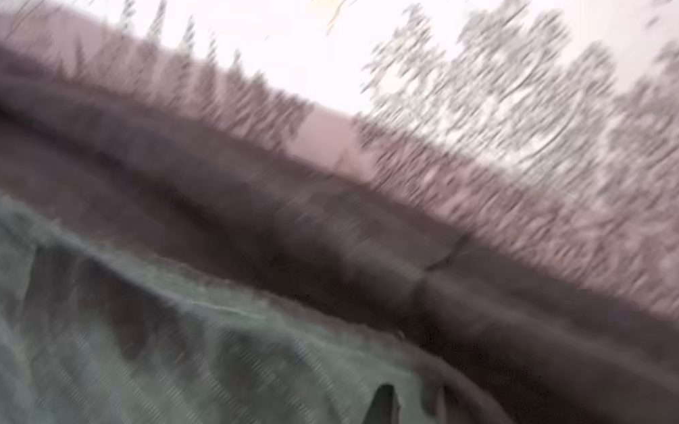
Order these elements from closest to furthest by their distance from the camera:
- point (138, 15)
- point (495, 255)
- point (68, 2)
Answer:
point (495, 255)
point (138, 15)
point (68, 2)

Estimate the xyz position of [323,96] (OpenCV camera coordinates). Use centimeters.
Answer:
(-0.4, -3.4, 14.1)

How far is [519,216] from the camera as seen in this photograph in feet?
0.36

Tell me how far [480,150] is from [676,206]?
45mm

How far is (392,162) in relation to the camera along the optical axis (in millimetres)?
129

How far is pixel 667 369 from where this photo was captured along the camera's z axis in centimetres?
8.9

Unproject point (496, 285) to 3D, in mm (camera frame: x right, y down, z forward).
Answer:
(39, 17, 110)

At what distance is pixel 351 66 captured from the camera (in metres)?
0.13

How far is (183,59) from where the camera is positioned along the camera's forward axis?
179 mm

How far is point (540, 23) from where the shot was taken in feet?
0.32

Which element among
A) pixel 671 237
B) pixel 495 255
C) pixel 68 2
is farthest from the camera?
pixel 68 2

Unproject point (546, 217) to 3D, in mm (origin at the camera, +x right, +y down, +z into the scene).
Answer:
(51, 1, 104)

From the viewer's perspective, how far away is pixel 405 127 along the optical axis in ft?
0.41

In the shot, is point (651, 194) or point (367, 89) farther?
point (367, 89)

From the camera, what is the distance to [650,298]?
3.66 inches

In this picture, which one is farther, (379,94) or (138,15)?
(138,15)

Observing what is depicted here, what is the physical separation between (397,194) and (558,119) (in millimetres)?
49

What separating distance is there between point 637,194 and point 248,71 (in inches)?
4.92

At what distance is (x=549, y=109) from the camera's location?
0.10 metres

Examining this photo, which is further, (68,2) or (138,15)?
(68,2)

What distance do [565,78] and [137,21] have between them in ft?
0.56

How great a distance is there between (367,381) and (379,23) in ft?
0.30

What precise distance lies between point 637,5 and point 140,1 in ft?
0.59
